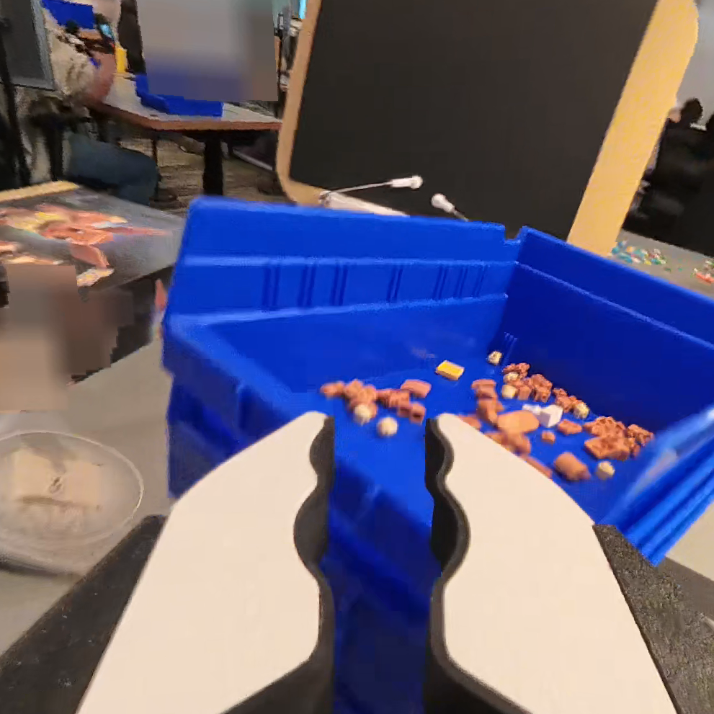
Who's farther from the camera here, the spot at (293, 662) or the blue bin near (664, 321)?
blue bin near (664, 321)
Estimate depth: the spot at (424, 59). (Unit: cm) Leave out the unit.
56.4
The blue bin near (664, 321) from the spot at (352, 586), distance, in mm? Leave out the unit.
293
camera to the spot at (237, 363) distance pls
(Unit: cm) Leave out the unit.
24.7
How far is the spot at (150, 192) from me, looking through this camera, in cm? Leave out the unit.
286.2
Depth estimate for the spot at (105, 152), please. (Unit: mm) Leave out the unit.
2634
